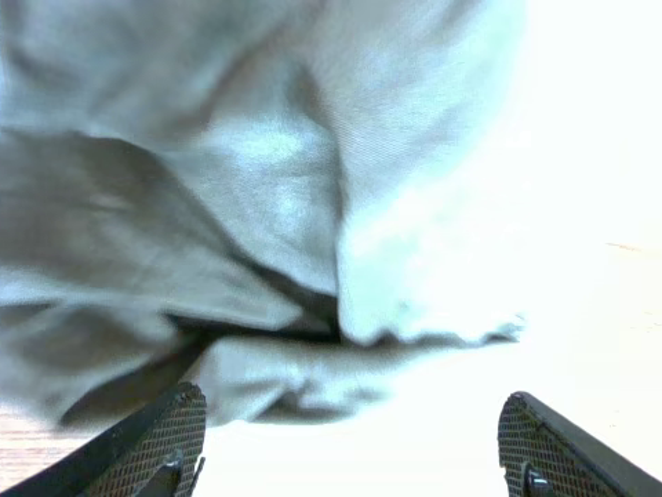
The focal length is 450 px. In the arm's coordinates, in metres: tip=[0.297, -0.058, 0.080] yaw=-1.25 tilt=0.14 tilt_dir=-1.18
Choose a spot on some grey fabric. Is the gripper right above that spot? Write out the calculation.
Grey fabric: at (191, 156)
Going straight down, the gripper lands at: (322, 233)
Gap right in the picture ≈ -0.046 m
Gap up in the picture ≈ 0.032 m
Picture right, in the arm's axes = (cos(yaw), sin(yaw)) = (cos(-1.25), sin(-1.25)) = (0.315, -0.949)
Picture up, in the arm's axes = (-sin(yaw), cos(yaw)) = (0.949, 0.315)
Move = gap right × picture right + gap up × picture up = -0.046 × (0.315, -0.949) + 0.032 × (0.949, 0.315) = (0.016, 0.054) m
Goal = tip + move = (0.297, -0.058) + (0.016, 0.054) = (0.313, -0.004) m
Distance to move = √(0.016² + 0.054²) = 0.056 m
Lined up (within 0.02 m)? 0.056 ≥ 0.02, so no
